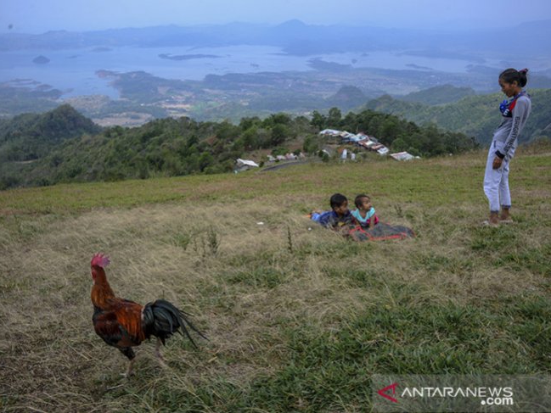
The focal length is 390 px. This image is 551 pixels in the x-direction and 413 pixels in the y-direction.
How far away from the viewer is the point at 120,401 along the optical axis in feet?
9.80

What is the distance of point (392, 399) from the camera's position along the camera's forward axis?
2.58m

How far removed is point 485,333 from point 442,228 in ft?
12.0

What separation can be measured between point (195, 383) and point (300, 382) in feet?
2.79

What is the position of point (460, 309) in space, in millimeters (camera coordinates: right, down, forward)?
(1701, 944, 3575)

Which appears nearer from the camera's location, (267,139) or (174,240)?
(174,240)

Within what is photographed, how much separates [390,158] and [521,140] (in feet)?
114

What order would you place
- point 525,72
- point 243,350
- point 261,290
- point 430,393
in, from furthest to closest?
point 525,72, point 261,290, point 243,350, point 430,393

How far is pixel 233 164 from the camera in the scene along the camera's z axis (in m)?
35.3

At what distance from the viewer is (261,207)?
1009cm

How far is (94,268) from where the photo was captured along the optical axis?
10.8 ft

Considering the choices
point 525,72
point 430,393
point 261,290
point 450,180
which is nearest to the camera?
point 430,393

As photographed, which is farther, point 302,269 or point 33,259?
point 33,259

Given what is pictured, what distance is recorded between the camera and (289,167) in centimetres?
2627

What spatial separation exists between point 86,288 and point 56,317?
876 mm

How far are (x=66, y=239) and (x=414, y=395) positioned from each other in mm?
7197

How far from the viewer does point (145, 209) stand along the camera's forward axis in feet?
38.5

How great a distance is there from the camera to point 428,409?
239 centimetres

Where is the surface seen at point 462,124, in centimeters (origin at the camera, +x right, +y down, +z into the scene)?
(3590, -1583, 7479)

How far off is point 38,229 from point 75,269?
373cm

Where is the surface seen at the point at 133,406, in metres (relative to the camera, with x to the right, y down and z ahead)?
(-1.05, 1.48, 2.90)

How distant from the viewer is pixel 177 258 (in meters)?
5.93
